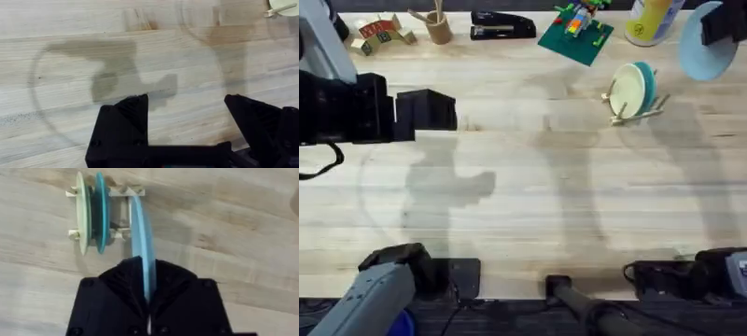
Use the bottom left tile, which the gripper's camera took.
Question: How far away does the rack near (123, 211) sit from the point where this was shot in mm? Digits only.
Answer: 402

Question: Let me check the distance from the teal plate near (100, 211) to the rack near (123, 211). I need it in mm. Digits only.
Answer: 106

Question: Let me know the depth of the teal plate near (100, 211). I need it in mm. Digits only.
Answer: 299

Question: Of point (72, 261) and point (265, 327), which sits deeper in the scene?
Answer: point (265, 327)

Question: does point (87, 201) exceed 120 mm in distance from the camera
Answer: yes

